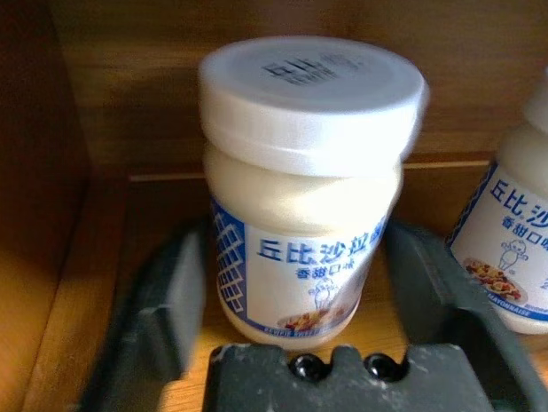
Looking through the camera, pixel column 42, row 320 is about 0.119 metres away.
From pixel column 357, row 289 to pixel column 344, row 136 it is 0.058 metres.
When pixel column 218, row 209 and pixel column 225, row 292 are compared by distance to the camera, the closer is pixel column 218, row 209.
